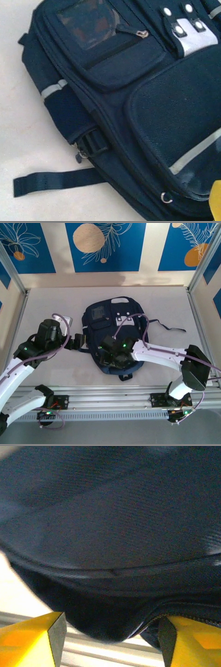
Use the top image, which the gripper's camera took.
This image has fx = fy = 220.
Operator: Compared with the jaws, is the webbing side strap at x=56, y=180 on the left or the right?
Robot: Left
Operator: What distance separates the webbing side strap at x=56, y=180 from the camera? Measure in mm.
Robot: 314 millimeters
